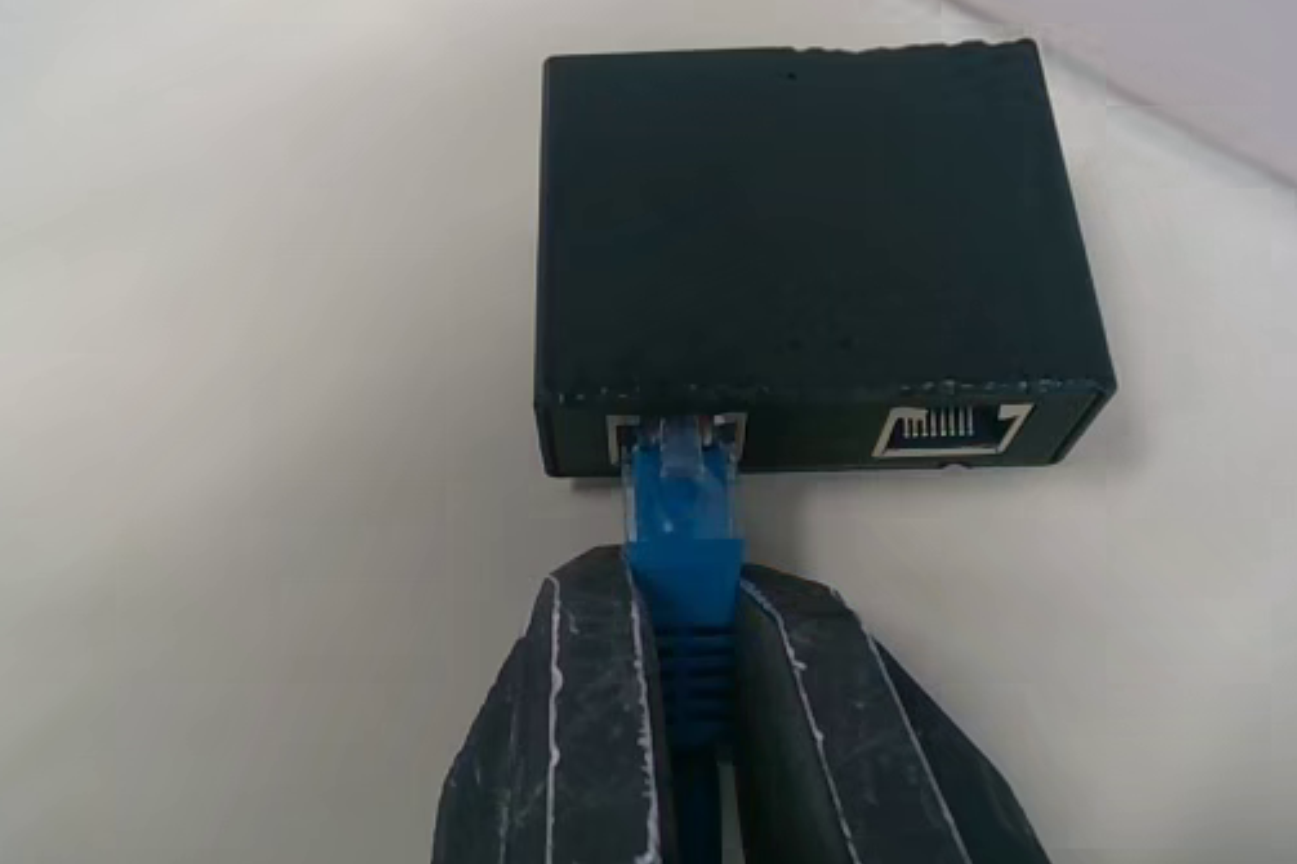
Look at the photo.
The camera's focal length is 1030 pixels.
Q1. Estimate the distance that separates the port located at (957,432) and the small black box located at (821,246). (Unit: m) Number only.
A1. 0.024

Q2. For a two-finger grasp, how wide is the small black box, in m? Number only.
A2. 0.056

